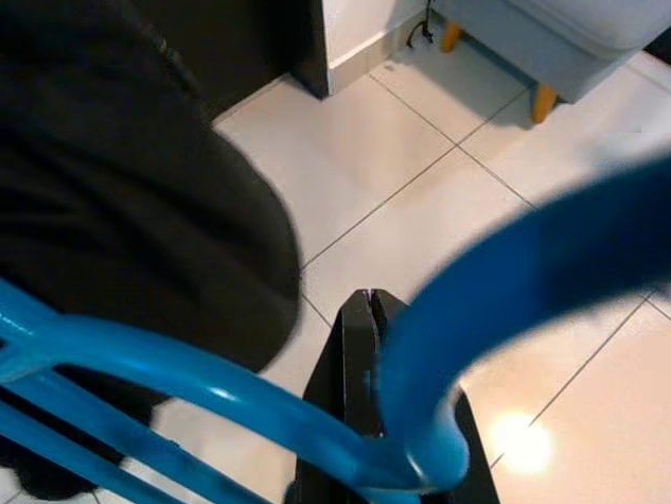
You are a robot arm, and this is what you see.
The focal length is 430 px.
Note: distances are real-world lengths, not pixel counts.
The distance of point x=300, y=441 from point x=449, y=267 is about 33 millimeters.
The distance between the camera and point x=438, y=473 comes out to 63 millimeters.
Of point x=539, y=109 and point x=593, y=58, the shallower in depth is point x=593, y=58.
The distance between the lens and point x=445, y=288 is 61 millimeters.
